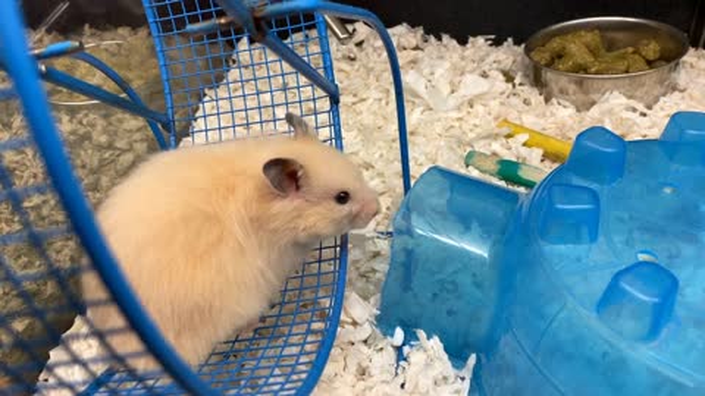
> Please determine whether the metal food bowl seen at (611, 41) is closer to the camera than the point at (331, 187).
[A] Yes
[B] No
B
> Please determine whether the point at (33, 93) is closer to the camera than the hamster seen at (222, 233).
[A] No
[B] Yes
B
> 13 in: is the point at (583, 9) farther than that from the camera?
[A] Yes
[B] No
A
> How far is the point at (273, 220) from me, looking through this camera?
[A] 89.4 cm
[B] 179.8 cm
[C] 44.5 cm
C
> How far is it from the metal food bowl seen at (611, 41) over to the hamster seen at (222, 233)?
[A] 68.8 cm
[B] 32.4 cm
B
